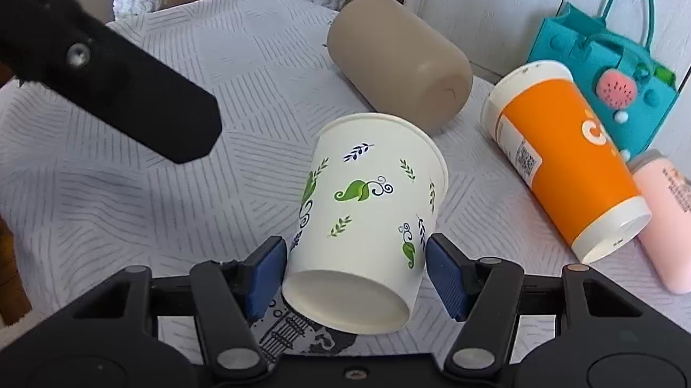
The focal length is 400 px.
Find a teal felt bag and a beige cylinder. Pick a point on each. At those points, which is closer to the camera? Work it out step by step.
Teal felt bag: at (573, 38), depth ≈ 60.4 cm
Beige cylinder: at (410, 72), depth ≈ 26.0 cm
Comparison: 26.0 < 60.4
Closer: beige cylinder
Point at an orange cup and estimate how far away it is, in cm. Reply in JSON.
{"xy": [537, 116], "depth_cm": 25.2}
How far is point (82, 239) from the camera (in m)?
0.161
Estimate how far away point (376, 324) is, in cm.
13.2
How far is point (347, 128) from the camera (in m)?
0.160
